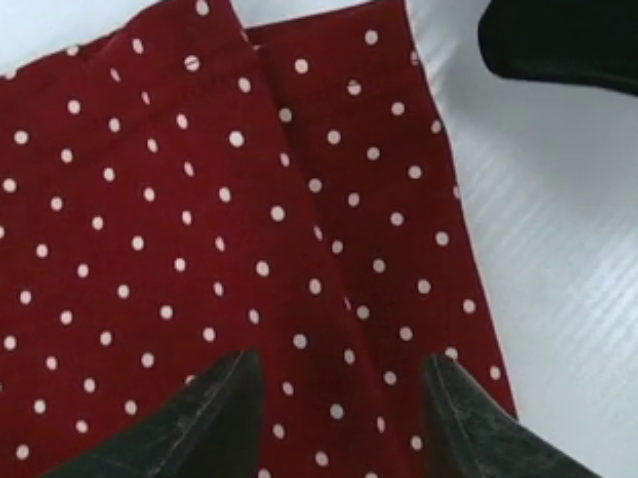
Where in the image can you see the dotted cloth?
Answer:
<15, 290>
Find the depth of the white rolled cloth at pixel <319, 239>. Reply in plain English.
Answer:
I don't see a white rolled cloth.
